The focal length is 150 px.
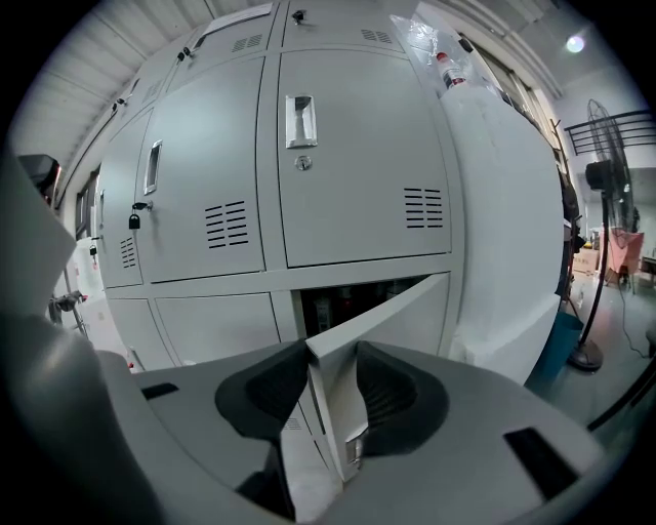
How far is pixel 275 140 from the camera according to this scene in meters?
0.177

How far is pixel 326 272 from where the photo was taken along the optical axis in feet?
0.701

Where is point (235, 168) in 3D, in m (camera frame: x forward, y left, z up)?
(0.180, 0.138, 0.140)

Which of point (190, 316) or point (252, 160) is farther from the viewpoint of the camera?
point (190, 316)

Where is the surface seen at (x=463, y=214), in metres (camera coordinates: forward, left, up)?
(0.212, -0.228, 0.089)

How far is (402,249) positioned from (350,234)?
8.2 cm

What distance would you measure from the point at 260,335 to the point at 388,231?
0.253 meters

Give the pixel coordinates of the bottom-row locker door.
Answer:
[400,313]

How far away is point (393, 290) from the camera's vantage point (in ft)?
1.302

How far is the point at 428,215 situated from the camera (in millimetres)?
209

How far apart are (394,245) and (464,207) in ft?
0.584

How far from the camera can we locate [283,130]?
0.575ft

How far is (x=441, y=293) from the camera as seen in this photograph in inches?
8.41

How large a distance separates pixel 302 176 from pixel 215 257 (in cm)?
17.2

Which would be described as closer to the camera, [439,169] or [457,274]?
[439,169]

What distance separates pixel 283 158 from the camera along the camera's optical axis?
0.183 metres

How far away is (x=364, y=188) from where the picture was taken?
198 mm
